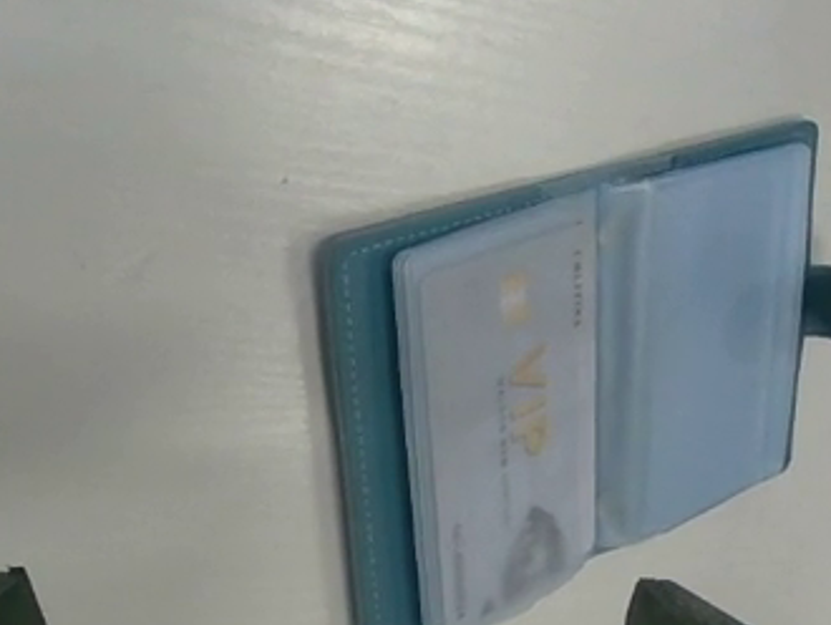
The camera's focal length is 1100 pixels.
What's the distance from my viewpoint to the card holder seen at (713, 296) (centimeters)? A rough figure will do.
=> 28
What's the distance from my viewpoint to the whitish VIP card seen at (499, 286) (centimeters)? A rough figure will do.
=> 24
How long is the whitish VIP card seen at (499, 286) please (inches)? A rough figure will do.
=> 4
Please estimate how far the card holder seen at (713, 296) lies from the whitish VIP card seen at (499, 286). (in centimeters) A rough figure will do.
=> 8
